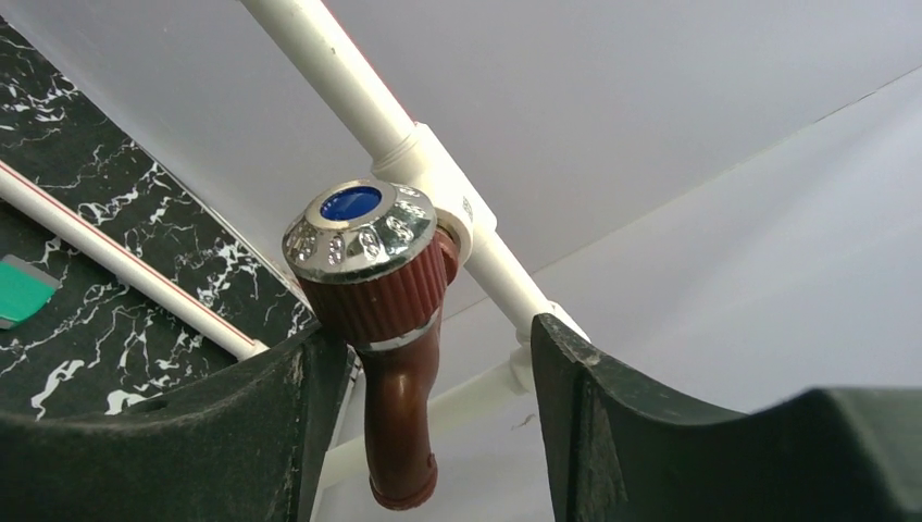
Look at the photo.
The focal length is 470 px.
**how far r the fingers from the dark reddish-brown faucet seen at (370,249)
Tell me briefly.**
55mm.

